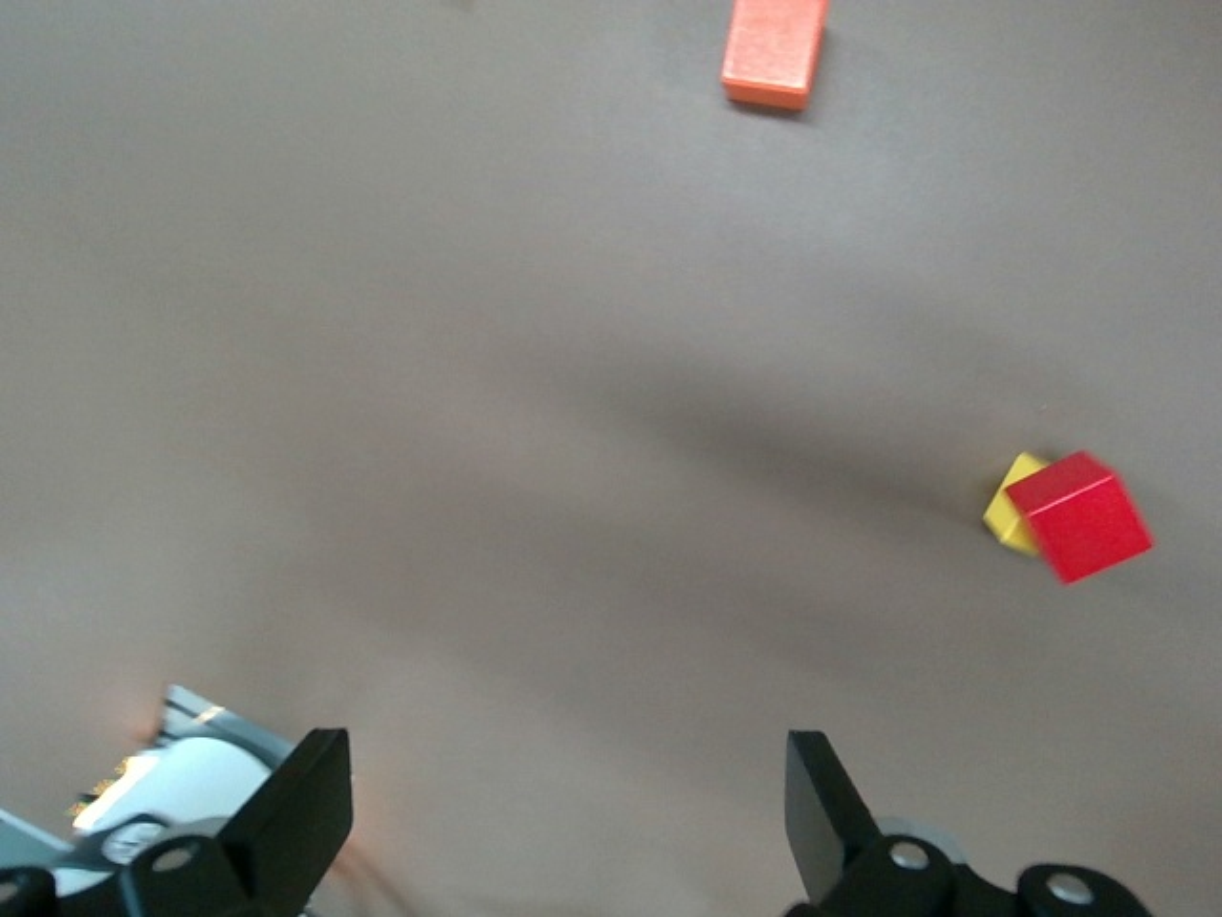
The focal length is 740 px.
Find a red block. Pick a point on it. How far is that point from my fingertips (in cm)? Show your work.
Where the fingertips would meet: pixel (570, 746), depth ≈ 16.4 cm
Red block: pixel (1075, 505), depth ≈ 39.1 cm
Ahead = object depth − fingertip depth = 39.1 − 16.4 = 22.7 cm
Right of the fingertips ≈ 25.5 cm
Down from the fingertips ≈ -4.2 cm
Distance = √(ahead² + right² + down²) = √(22.7² + 25.5² + (-4.2)²) = 34.4 cm
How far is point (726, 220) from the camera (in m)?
0.48
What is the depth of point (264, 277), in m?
0.56
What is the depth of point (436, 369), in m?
0.55
